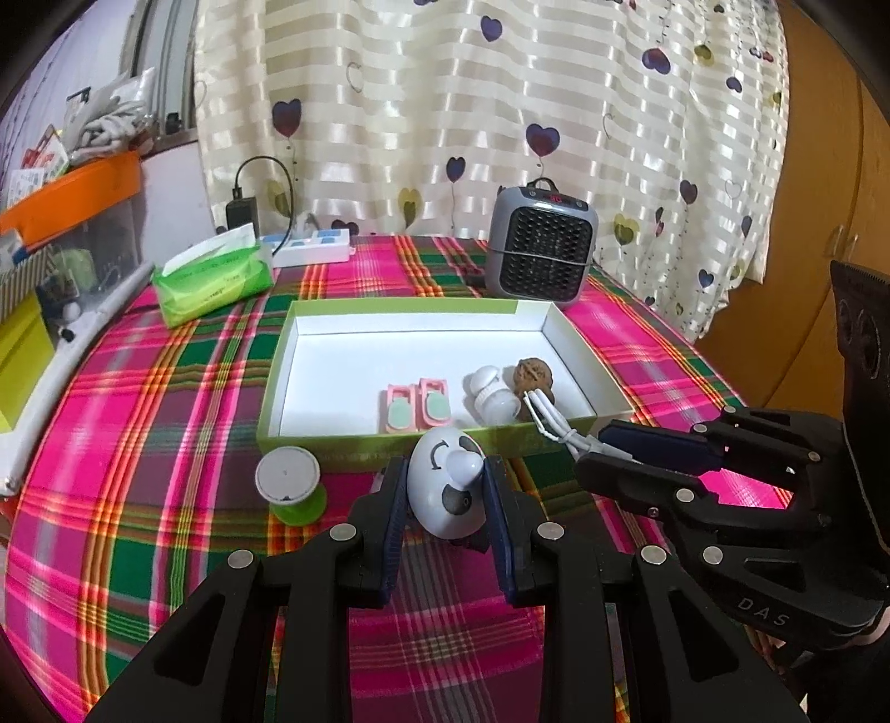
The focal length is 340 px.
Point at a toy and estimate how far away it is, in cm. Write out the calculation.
Location: (446, 457)
Opposite edges: (444, 426), (447, 539)
Apparent size = √((447 − 444)² + (539 − 426)²) = 113 px
Physical size ≈ 4.2 cm
Depth = focal length × physical size / apparent size = 340 × 4.2 / 113 = 12.6 cm
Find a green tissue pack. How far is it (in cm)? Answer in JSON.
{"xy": [230, 267], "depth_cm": 30.3}
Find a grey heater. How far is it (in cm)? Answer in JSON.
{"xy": [542, 239], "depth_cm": 32.5}
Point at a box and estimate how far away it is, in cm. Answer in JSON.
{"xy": [338, 357], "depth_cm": 26.8}
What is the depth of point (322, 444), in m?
0.168
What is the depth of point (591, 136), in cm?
45.5
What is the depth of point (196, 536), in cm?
14.0
